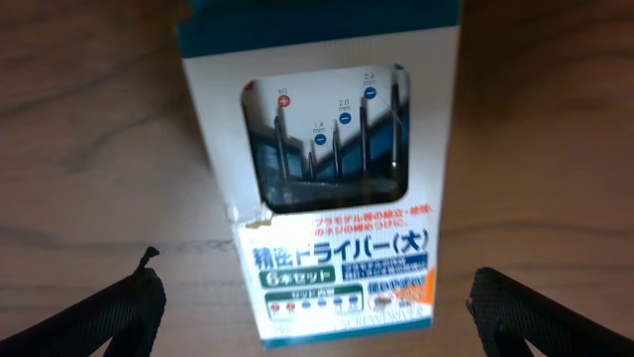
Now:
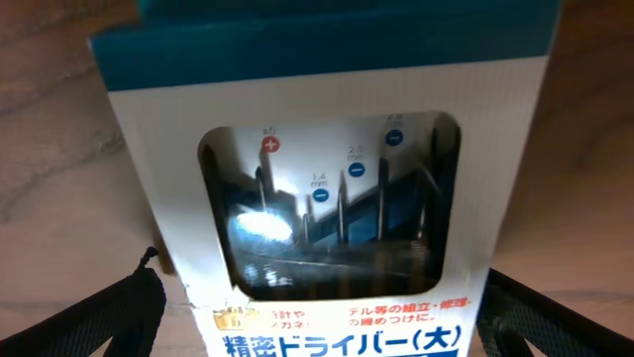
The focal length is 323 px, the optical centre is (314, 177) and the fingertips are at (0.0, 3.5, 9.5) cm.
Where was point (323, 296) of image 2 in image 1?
[325, 207]
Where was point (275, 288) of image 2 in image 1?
[291, 204]
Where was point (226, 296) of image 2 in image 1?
[256, 210]
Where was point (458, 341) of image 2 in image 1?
[426, 244]
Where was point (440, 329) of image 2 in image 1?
[412, 233]
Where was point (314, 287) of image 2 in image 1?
[319, 202]
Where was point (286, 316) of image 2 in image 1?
[300, 225]
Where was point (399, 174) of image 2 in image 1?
[375, 120]
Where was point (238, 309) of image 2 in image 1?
[264, 221]
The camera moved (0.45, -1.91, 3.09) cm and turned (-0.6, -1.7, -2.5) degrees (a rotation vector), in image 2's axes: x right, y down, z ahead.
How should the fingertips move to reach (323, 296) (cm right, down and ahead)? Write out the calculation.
Same point in image 1: (325, 207)
Lens distortion: small
Corrected for the turn = (325, 207) rotated by (0.6, 1.7, 2.5) degrees = (333, 204)
Disparity in y = 204 - 296 = -92 px
Pixels from centre = 204 - 177 = 27 px
Depth = (focal length * move down - pixels from centre * move ahead) / disparity = (323 * (-1.91) - 27 * 3.09) / (-92) = (-616.93 - 83.43) / (-92) = -700.36 / (-92) = 7.6 cm
Right of the camera = (x - centre x) * depth / focal length = (323 - 314) * 7.6 / 323 = 0.2 cm
Down from the camera = (y - centre y) * depth / focal length = (296 - 177) * 7.6 / 323 = 2.8 cm
From the fingertips = (right, down, depth) - fingertips = (0.2, 2.8, 7.6) - (0.0, 3.5, 9.5) = (0.2, -0.7, -1.9) cm
Between the fingers? maybe
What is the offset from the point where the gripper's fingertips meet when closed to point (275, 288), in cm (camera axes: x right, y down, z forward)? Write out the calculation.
Same point in image 1: (291, 204)
Lens distortion: small
Corrected for the turn = (291, 204) rotated by (0.6, 1.7, 2.5) degrees = (300, 200)
Disparity in y = 200 - 288 = -88 px
Pixels from centre = 200 - 177 = 23 px
Depth = (focal length * move down - pixels from centre * move ahead) / disparity = (323 * (-1.91) - 23 * 3.09) / (-88) = (-616.93 - 71.07) / (-88) = -688 / (-88) = 7.8 cm
Right of the camera = (x - centre x) * depth / focal length = (275 - 314) * 7.8 / 323 = -0.9 cm
Down from the camera = (y - centre y) * depth / focal length = (288 - 177) * 7.8 / 323 = 2.7 cm
From the fingertips = (right, down, depth) - fingertips = (-0.9, 2.7, 7.8) - (0.0, 3.5, 9.5) = (-0.9, -0.8, -1.7) cm
Between the fingers? maybe
